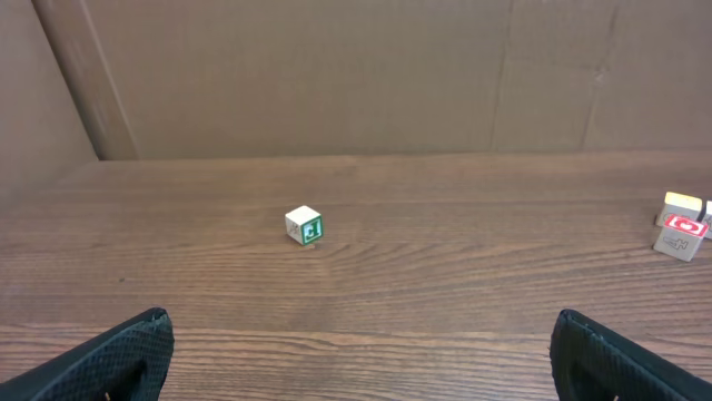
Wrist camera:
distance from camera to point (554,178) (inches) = 20.1
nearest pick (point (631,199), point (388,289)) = point (388,289)
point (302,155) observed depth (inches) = 25.8
